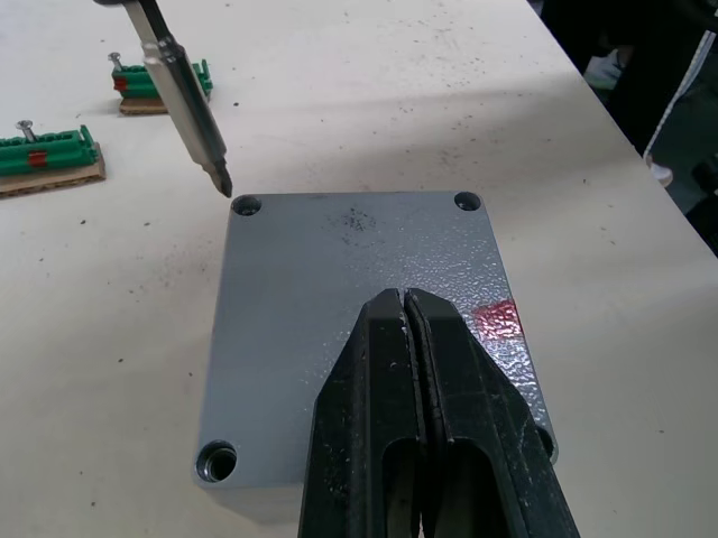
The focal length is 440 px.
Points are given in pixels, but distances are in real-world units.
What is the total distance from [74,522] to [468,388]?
0.412 feet

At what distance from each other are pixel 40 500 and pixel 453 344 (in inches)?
5.19

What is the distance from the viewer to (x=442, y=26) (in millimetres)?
304

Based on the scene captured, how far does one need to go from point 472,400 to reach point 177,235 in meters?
0.158

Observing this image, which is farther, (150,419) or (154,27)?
(150,419)

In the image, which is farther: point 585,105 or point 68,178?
point 585,105

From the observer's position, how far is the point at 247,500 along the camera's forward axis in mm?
94

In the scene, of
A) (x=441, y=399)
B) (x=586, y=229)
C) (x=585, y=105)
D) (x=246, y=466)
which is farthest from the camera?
(x=585, y=105)

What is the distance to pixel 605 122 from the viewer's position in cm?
24.8

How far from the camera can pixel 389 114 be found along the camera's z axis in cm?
24.1

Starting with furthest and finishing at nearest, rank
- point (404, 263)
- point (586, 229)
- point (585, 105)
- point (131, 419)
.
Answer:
point (585, 105) > point (586, 229) > point (131, 419) > point (404, 263)

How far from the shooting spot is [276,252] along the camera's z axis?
11.4 cm

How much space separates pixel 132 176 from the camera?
206mm

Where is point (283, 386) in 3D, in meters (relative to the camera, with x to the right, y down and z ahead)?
(-0.017, 0.025, 0.094)

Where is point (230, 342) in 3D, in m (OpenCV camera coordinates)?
(-0.030, 0.017, 0.100)

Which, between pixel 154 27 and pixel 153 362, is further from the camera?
pixel 153 362

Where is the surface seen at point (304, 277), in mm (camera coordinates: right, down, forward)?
(-14, 3, 110)

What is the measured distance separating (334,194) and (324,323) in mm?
41

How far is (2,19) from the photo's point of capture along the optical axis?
0.287 metres

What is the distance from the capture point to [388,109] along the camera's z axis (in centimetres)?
24.5

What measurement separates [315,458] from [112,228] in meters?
0.168

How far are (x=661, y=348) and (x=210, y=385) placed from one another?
161 mm

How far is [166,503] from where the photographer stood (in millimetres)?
127
